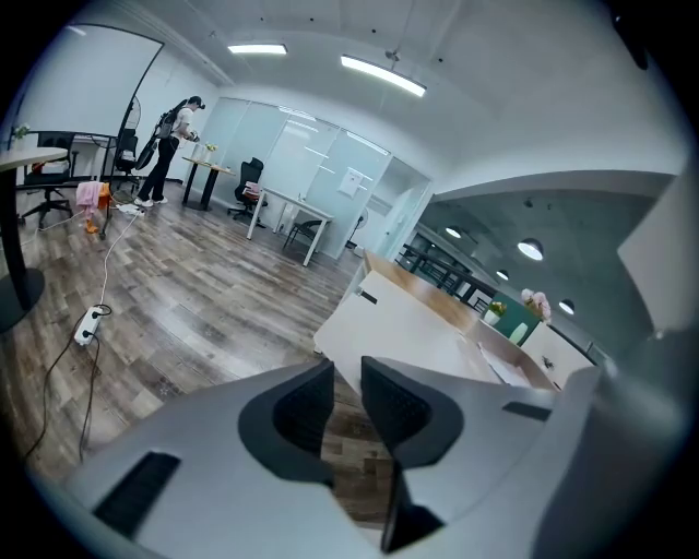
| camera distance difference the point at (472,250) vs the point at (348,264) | 109 centimetres. |
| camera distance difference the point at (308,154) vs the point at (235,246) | 93 centimetres. |
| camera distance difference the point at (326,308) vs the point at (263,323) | 57 centimetres. |
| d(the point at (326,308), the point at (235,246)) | 135 centimetres. |
